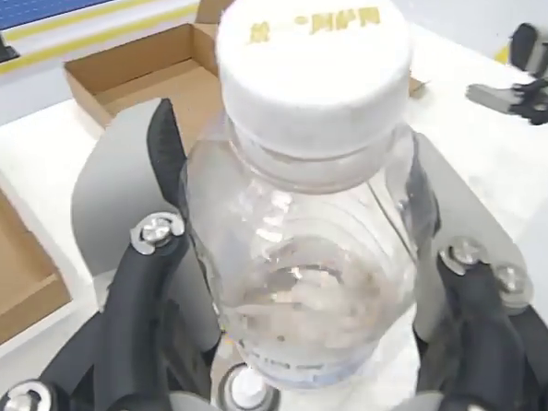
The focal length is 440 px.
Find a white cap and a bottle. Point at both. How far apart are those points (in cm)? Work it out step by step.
White cap: at (315, 53), depth ≈ 8.1 cm
Bottle: at (311, 212), depth ≈ 9.5 cm
Difference in the image plane ≈ 3.1 cm
Depth difference = 9.5 − 8.1 = 1.4 cm
Distance = √(difference in the image plane² + depth difference²) = √(3.1² + 1.4²) = 3.4 cm
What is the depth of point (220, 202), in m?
0.099
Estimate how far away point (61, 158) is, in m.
0.560
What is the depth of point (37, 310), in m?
0.357
